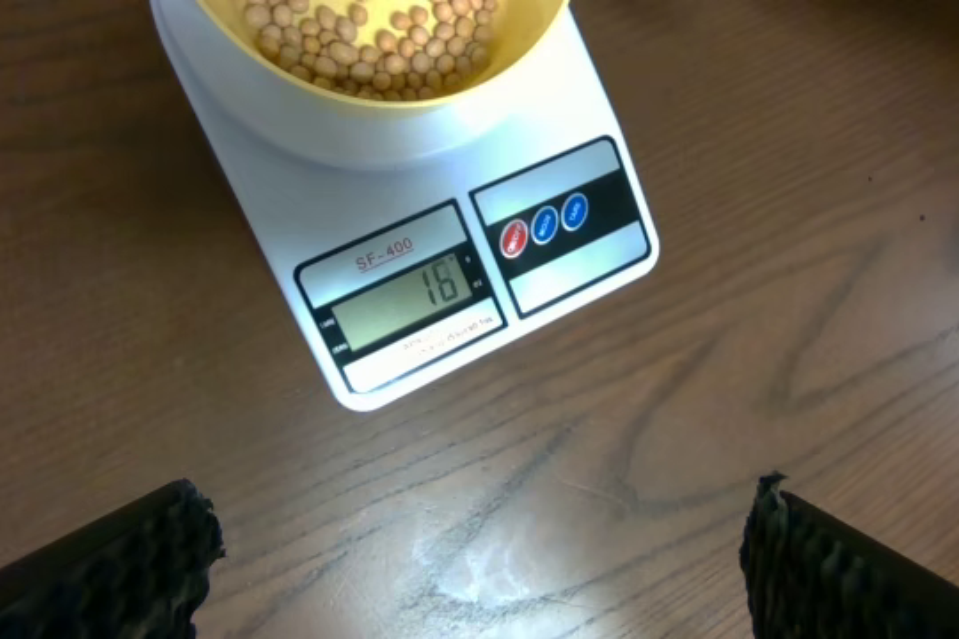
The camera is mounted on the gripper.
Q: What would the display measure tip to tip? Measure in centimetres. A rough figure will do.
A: ~5 centimetres.
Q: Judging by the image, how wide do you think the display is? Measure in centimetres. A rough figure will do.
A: ~2 centimetres.
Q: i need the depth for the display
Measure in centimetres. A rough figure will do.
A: ~22 centimetres.
